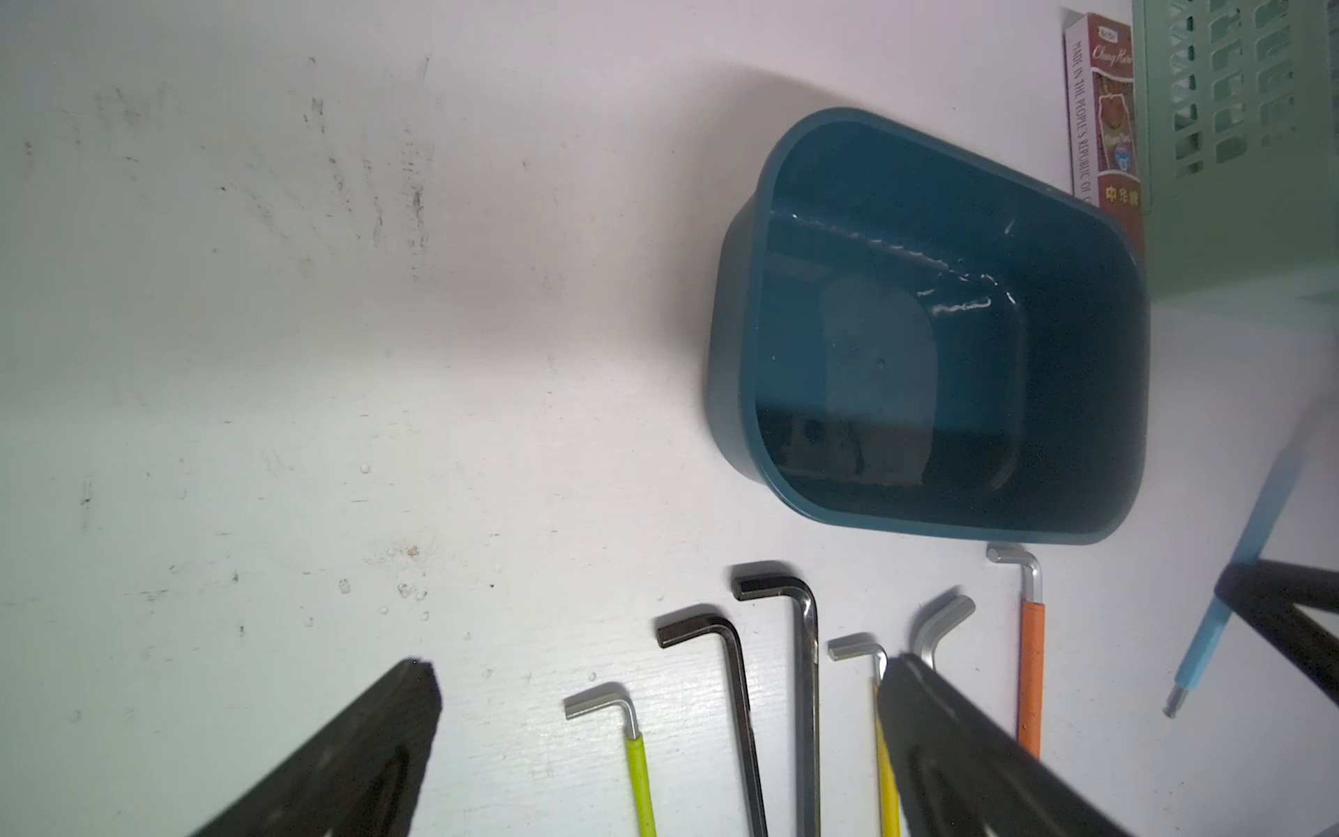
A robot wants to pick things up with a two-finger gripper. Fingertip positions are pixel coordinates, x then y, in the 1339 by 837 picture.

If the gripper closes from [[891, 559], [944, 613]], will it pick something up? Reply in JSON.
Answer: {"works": false, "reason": "finger_hits_object"}

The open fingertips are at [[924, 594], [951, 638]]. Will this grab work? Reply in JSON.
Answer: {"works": true}

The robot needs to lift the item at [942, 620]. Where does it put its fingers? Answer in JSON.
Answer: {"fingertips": [[903, 654], [971, 586]]}

